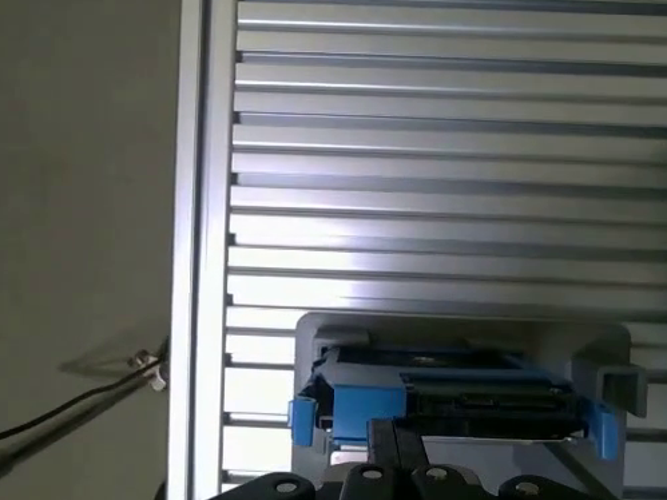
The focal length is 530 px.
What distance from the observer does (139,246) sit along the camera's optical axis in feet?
3.786

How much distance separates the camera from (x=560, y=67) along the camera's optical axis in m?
0.346

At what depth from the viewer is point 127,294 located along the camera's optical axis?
1150 mm

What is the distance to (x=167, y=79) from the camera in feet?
3.838

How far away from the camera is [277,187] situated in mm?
354

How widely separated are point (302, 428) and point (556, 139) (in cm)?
26.3

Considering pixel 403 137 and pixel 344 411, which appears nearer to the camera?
pixel 344 411

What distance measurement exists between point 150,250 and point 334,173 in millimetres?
894

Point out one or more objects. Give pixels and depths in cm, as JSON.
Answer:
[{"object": "disk", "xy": [456, 400], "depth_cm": 19.3}]

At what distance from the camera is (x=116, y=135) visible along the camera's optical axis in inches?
46.07

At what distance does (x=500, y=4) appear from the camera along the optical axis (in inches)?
13.77

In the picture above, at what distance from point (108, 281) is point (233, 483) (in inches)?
36.03

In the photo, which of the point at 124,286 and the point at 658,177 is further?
the point at 124,286

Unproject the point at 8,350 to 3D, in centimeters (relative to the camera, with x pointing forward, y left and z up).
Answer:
(115.9, 71.1, -22.1)

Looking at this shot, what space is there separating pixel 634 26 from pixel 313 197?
0.780 feet

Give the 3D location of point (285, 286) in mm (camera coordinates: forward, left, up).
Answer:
(350, 32, -24)

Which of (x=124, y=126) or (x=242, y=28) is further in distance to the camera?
(x=124, y=126)

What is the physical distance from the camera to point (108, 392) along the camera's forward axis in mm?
1143
